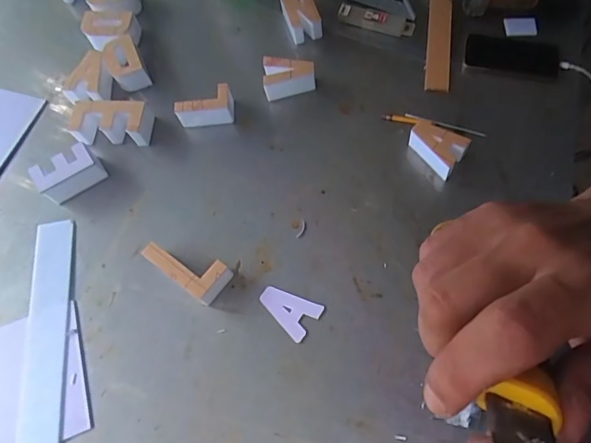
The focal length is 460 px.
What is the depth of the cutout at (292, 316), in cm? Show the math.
Endpoints: (259, 297), (306, 332)
Actual size ≈ 8.0 cm
Size in the image = √((306 − 259)² + (332 − 297)²) = 59 px
Distance from the camera = focal length × actual size / size in the image = 460 × 8.0 / 59 = 62.4 cm
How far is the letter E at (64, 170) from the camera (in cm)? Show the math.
Endpoints: (38, 191), (97, 158)
Actual size ≈ 10.2 cm
Size in the image = √((97 − 38)² + (191 − 158)²) = 68 px
Distance from the camera = focal length × actual size / size in the image = 460 × 10.2 / 68 = 69.0 cm
